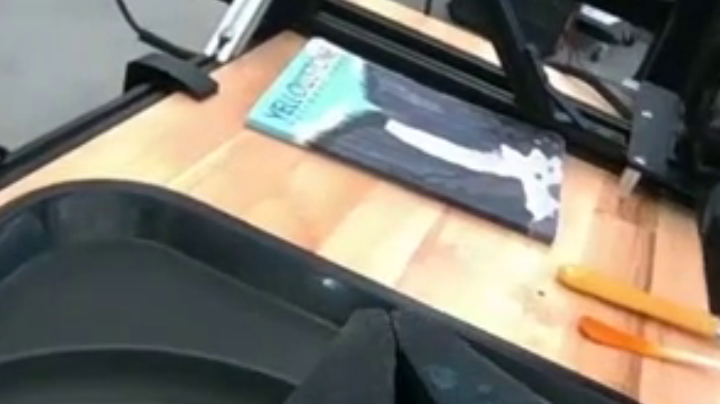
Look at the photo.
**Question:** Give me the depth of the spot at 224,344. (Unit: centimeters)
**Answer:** 35.1

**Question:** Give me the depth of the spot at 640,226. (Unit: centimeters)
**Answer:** 57.7

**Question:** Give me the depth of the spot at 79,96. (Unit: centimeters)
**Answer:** 207.6

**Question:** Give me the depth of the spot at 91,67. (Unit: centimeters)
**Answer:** 223.5

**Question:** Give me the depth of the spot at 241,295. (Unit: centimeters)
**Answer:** 38.4

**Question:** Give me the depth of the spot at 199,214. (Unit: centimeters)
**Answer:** 39.1

